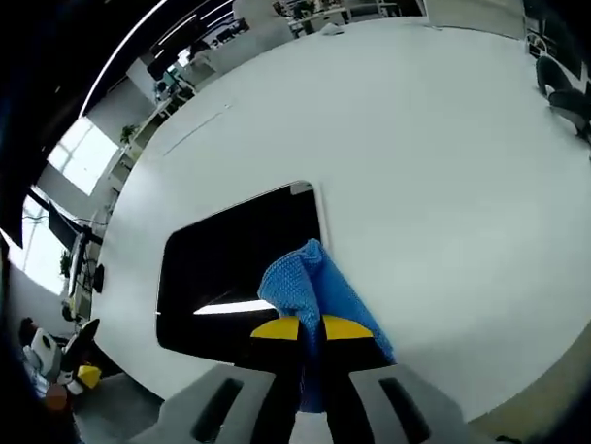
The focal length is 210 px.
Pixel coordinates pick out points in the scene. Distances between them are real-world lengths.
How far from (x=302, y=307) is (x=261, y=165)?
0.594 feet

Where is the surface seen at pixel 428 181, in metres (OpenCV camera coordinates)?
(0.110, -0.035, 0.142)

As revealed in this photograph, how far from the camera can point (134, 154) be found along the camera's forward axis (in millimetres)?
2928

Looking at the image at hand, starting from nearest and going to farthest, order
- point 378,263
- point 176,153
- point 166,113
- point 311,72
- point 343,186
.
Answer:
point 378,263 < point 343,186 < point 311,72 < point 176,153 < point 166,113

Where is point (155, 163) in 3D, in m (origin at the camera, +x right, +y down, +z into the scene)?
(-0.431, -0.181, 0.503)

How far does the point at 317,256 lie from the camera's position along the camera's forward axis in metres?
0.124

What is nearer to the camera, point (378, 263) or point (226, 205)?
point (378, 263)

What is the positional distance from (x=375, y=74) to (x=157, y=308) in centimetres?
46.7

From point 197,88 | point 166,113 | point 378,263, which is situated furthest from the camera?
point 166,113

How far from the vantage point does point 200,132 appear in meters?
0.415

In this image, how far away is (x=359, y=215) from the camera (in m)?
0.156

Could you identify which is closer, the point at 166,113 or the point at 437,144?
the point at 437,144

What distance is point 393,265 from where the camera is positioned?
12.9 centimetres

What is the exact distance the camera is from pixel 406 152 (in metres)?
0.163

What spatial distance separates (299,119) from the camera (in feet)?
0.830

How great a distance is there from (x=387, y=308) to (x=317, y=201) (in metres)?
0.104

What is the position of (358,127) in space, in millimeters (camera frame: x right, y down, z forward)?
(69, -104, 201)

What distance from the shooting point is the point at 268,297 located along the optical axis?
0.383 feet

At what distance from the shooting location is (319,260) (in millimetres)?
123

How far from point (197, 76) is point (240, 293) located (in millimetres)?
2236

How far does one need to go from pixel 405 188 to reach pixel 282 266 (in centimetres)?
11.5

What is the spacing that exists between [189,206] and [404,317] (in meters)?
0.292

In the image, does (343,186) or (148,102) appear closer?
(343,186)
